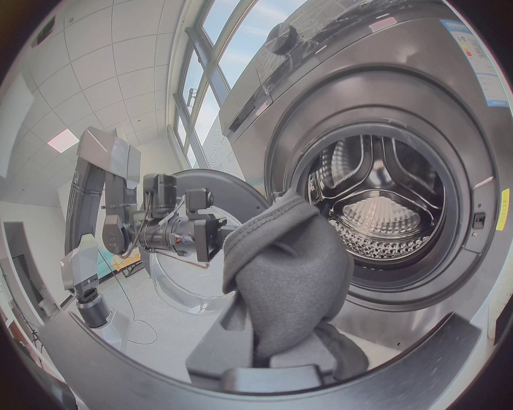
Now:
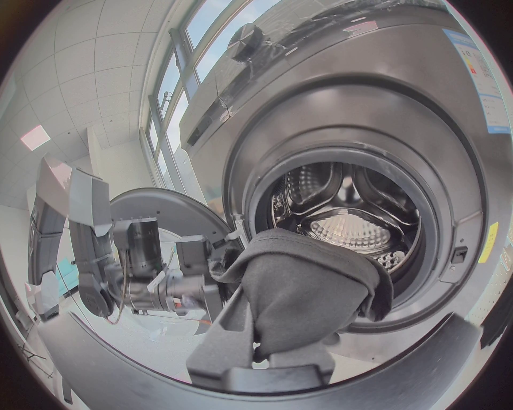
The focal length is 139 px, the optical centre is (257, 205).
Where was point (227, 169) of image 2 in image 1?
[269, 149]
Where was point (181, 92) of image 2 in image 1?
[206, 87]
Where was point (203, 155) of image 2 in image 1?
[245, 139]
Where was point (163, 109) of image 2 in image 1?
[190, 105]
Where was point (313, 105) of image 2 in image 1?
[345, 90]
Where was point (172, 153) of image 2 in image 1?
[200, 147]
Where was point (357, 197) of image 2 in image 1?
[388, 179]
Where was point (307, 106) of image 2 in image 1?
[340, 91]
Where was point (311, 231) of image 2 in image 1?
[343, 216]
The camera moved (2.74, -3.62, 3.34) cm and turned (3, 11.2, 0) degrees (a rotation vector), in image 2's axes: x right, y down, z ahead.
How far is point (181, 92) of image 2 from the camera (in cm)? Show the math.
Same point in image 1: (206, 87)
Lens distortion: too large to triangulate
Depth ≈ 136.9 cm
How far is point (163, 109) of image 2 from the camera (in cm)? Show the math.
Same point in image 1: (190, 105)
Lens distortion: too large to triangulate
Depth ≈ 174.5 cm
